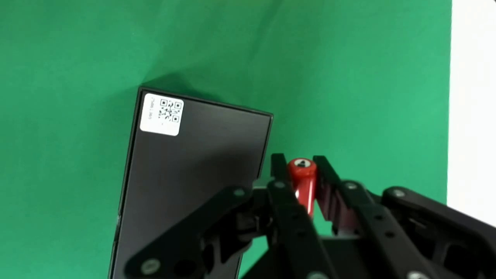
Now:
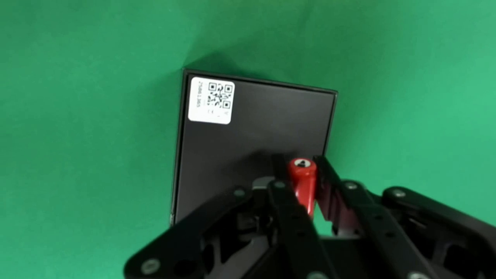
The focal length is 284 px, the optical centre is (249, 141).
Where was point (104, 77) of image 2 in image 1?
[65, 87]
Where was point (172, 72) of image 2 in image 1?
[130, 88]
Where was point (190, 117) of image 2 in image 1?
[141, 128]
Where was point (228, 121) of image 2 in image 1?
[176, 133]
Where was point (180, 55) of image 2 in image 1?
[139, 73]
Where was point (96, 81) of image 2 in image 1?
[56, 90]
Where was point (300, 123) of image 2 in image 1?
[240, 138]
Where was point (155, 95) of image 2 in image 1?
[113, 107]
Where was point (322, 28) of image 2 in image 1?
[268, 60]
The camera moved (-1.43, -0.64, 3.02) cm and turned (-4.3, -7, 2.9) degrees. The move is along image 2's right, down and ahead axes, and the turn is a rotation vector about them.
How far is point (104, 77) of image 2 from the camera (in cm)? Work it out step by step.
Match in image 1: (65, 87)
Lens distortion: small
With the camera's turn undone = (65, 87) rotated by (4.3, 7, -2.9) degrees = (106, 77)
Shift in x = 106 - 104 = 2 px, too small to triangulate
Depth by eye ≈ 22.0 cm
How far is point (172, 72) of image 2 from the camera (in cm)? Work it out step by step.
Match in image 1: (130, 88)
Lens distortion: small
With the camera's turn undone = (130, 88) rotated by (4.3, 7, -2.9) degrees = (165, 73)
Shift in x = 165 - 172 = -7 px, too small to triangulate
Depth by eye ≈ 23.2 cm
